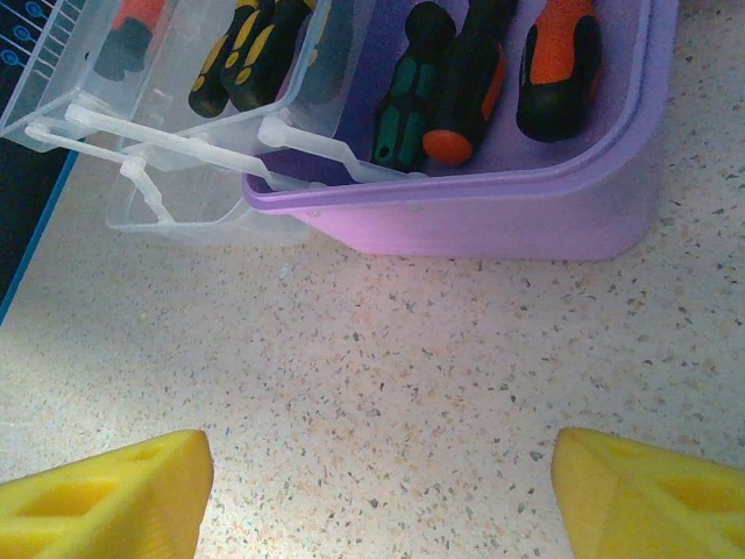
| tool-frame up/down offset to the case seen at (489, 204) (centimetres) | up 3.6 |
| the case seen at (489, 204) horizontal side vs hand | right |
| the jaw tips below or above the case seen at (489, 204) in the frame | below |
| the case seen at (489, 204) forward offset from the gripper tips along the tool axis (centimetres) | 5.5 |
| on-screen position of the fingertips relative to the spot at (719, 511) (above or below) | above |
